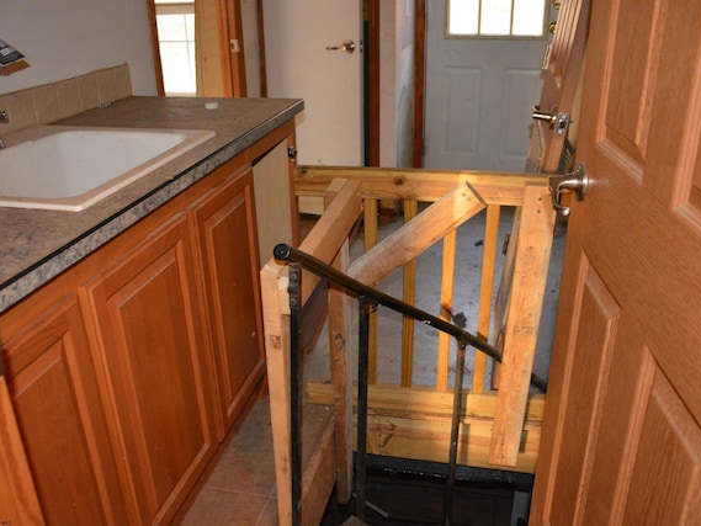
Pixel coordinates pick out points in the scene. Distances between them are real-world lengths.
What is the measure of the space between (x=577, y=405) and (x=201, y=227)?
3.20 ft

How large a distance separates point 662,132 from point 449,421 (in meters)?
1.54

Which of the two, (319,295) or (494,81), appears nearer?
(319,295)

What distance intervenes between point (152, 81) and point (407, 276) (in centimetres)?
131

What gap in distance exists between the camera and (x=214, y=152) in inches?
62.9

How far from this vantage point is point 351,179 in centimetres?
204

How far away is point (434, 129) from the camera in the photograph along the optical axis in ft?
16.1

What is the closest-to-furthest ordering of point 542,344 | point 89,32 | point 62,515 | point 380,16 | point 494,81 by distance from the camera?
1. point 62,515
2. point 89,32
3. point 542,344
4. point 380,16
5. point 494,81

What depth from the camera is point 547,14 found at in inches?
173

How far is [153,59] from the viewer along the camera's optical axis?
8.24ft

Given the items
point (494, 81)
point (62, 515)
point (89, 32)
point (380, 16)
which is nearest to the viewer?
point (62, 515)

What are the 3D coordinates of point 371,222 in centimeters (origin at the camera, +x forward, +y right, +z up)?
(207, 7, 13)

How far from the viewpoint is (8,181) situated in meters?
1.59

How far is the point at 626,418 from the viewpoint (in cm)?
95

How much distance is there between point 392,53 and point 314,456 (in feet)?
9.07

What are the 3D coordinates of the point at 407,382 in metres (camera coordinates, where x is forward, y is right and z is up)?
(2.24, 0.20, -0.42)

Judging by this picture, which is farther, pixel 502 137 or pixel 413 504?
pixel 502 137

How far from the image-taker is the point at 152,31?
8.13ft

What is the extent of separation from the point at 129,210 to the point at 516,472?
1.65m

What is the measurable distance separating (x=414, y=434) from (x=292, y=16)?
8.84 feet

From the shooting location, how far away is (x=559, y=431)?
1300 millimetres

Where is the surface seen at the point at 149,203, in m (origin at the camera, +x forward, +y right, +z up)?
(1.32, -0.41, 0.12)
